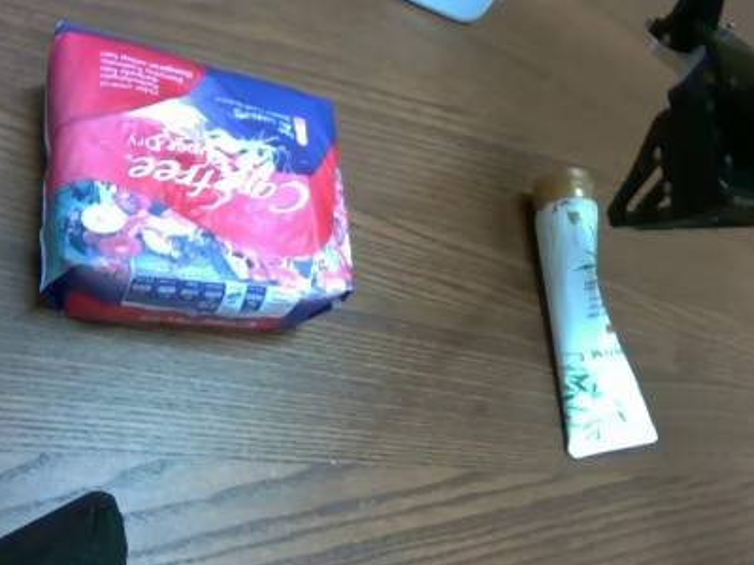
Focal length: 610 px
how far forward along the tool axis is the tube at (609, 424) relative to the finger tips
27.6cm
how far forward along the tool axis is the packet at (195, 213) relative to the finger tips
17.8cm
What lateral correction lines the TCP up with the tube?
12.2cm to the right
Say whether the arm needs to shift left or right to align with the packet at (195, 213).
Left
